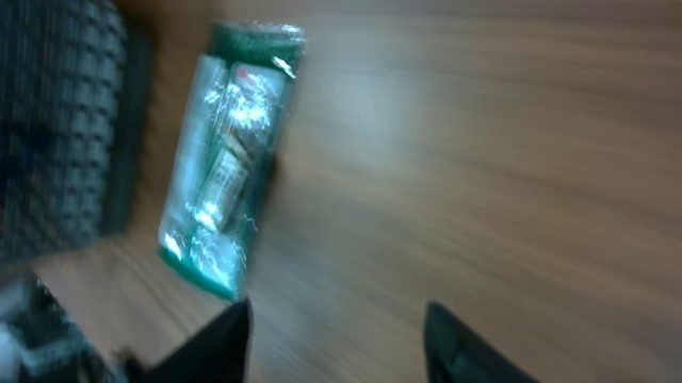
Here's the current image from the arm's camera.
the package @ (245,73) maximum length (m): 0.295
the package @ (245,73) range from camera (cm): 35.4
